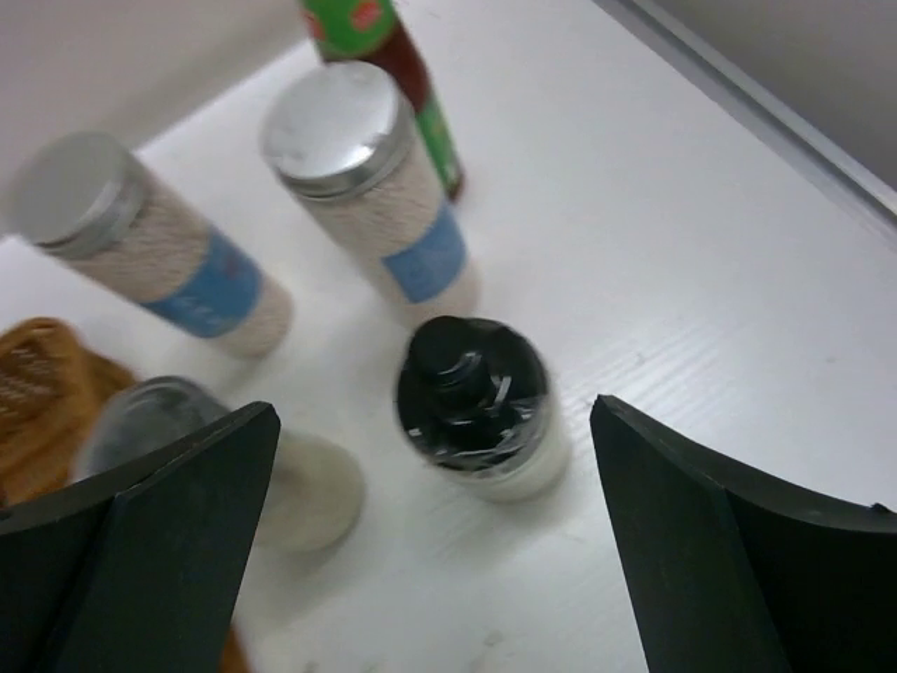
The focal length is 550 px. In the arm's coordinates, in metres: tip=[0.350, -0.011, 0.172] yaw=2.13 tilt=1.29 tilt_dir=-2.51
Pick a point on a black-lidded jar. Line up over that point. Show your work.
Black-lidded jar: pixel (474, 403)
Going straight down, the gripper lands at: (471, 448)
Gap right in the picture ≈ 0.004 m
Gap up in the picture ≈ 0.013 m
Picture right, in the arm's axes = (cos(yaw), sin(yaw)) = (cos(2.13), sin(2.13)) = (-0.531, 0.848)
Picture up, in the arm's axes = (-sin(yaw), cos(yaw)) = (-0.848, -0.531)
Move = gap right · picture right + gap up · picture up = 0.004 · (-0.531, 0.848) + 0.013 · (-0.848, -0.531) = (-0.013, -0.004) m
Target = tip + move = (0.350, -0.011) + (-0.013, -0.004) = (0.337, -0.015) m
Distance to move = √((-0.013)² + (-0.004)²) = 0.014 m
Lined up before moving (within 0.02 m)? 0.014 < 0.02, so yes
